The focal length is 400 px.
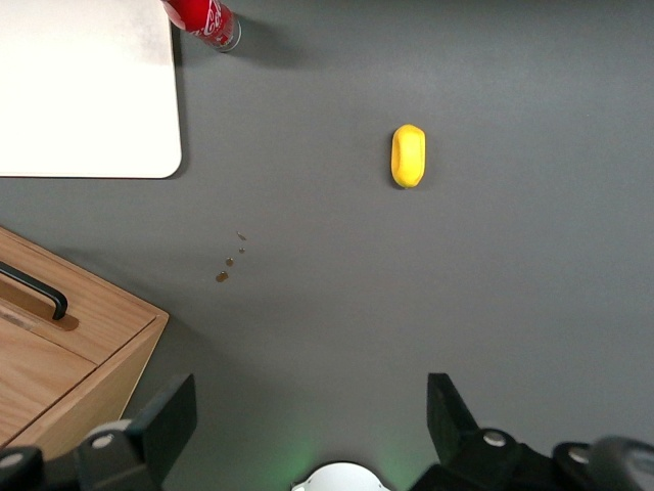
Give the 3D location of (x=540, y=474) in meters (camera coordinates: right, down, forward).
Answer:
(0.048, 0.053, 0.090)

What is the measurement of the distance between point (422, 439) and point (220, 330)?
39.1 centimetres

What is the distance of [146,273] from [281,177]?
0.261m

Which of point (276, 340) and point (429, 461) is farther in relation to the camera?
point (429, 461)

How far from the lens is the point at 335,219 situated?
579 mm

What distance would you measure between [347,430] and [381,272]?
0.948 ft

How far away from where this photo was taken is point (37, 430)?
0.364 metres

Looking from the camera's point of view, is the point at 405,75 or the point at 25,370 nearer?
the point at 25,370

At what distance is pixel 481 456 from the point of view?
88 mm

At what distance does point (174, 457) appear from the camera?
0.120m

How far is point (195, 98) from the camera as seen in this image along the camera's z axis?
1.777 ft

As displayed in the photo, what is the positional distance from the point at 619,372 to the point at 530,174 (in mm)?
368

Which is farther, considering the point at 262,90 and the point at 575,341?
the point at 575,341

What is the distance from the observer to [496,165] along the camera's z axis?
0.554m

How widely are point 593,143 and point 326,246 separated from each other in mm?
401

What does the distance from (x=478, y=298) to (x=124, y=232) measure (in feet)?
1.804

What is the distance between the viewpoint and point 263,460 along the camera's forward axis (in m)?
0.693

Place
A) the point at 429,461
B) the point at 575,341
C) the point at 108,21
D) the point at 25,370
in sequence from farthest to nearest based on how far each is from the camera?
the point at 429,461, the point at 575,341, the point at 108,21, the point at 25,370

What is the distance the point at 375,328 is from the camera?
0.623m

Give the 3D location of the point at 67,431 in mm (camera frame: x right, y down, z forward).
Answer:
(-288, 202, 425)

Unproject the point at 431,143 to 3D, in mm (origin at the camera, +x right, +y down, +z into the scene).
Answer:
(139, -143, 548)

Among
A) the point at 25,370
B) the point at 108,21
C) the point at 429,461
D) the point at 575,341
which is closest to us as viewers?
the point at 25,370

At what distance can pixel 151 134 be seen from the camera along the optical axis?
1.817 ft
